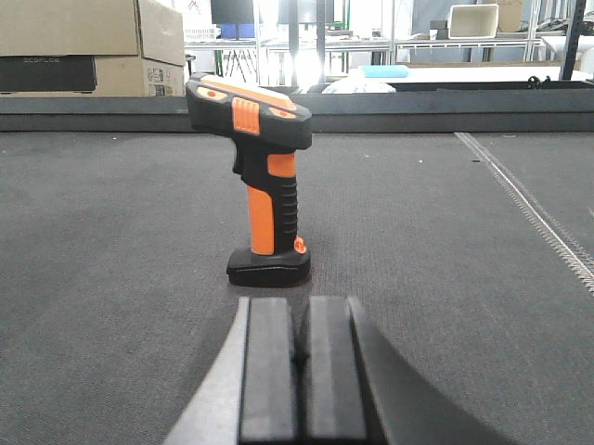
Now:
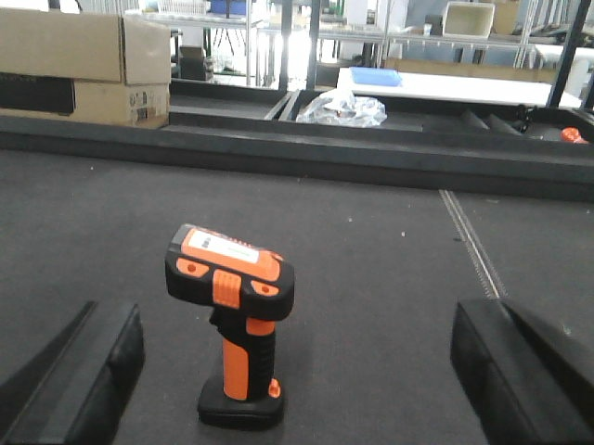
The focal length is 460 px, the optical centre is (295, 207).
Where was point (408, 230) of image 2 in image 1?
[426, 158]
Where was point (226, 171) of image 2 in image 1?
hidden
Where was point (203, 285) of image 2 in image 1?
[224, 108]
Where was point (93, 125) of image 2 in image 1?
[114, 99]
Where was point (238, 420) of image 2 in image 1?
[266, 274]
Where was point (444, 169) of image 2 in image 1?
[457, 110]
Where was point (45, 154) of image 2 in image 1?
[70, 132]
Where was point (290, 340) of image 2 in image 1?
[314, 232]
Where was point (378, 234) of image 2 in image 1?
[395, 163]
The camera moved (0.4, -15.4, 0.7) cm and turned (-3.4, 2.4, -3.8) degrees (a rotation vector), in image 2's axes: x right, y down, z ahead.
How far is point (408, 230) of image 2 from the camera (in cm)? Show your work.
In image 1: (426, 158)
Lens distortion: small
Corrected for the turn = (426, 158) rotated by (3.4, -2.4, 3.8) degrees = (410, 139)
Disparity in y = 139 - 230 = -91 px
Pixels from centre = 139 - 207 = -68 px
Depth = (focal length * move down - pixels from centre * move ahead) / disparity = (460 * (-15.4) - (-68) * 0.7) / (-91) = (-7084 - (-47.6)) / (-91) = -7036.4 / (-91) = 77.3 cm
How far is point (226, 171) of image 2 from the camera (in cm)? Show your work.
In image 1: hidden, so can't triangulate
Estimated depth ≈ 99.7 cm
